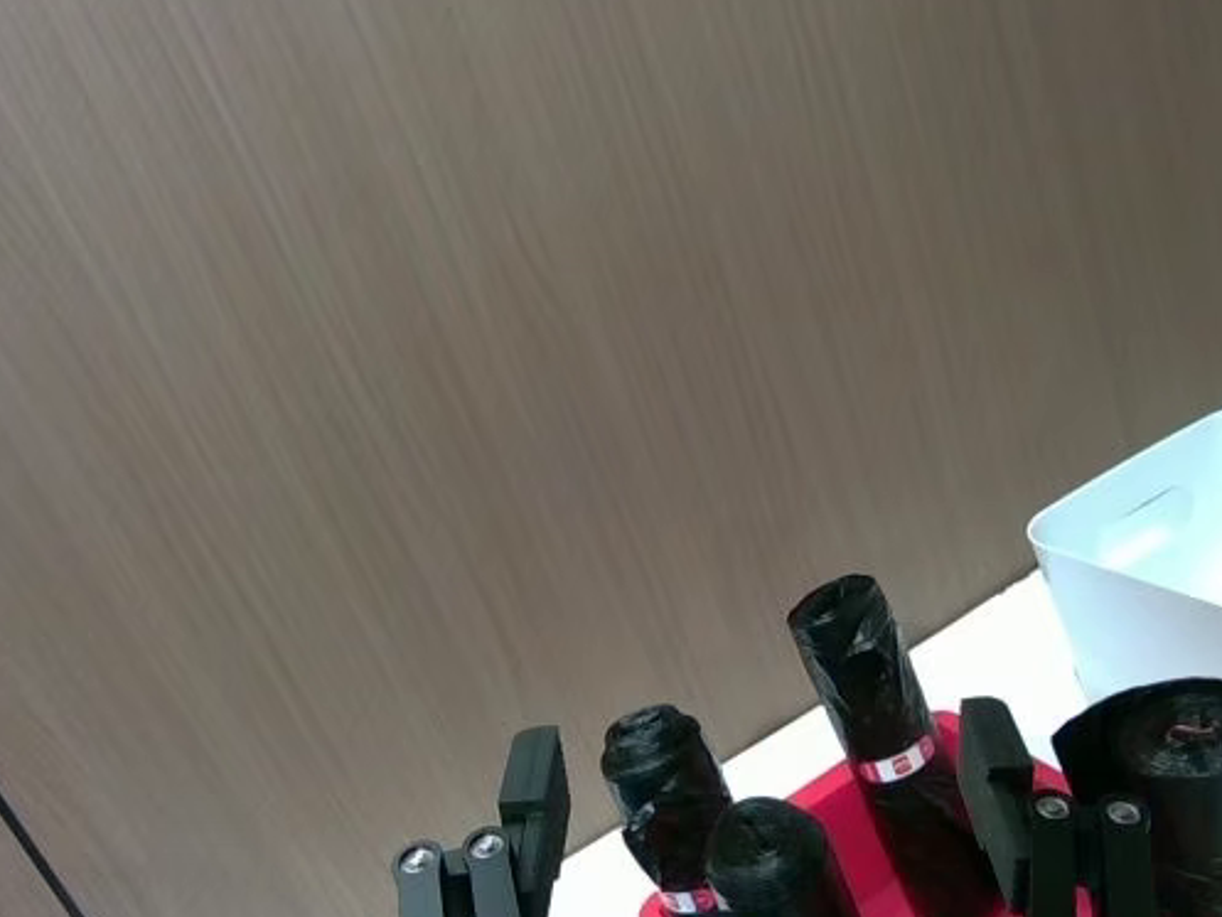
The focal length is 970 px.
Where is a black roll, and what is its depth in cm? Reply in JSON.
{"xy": [775, 871], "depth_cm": 27.8}
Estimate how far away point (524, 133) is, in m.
0.52
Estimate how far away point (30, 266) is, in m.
0.43
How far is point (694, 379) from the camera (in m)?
0.57
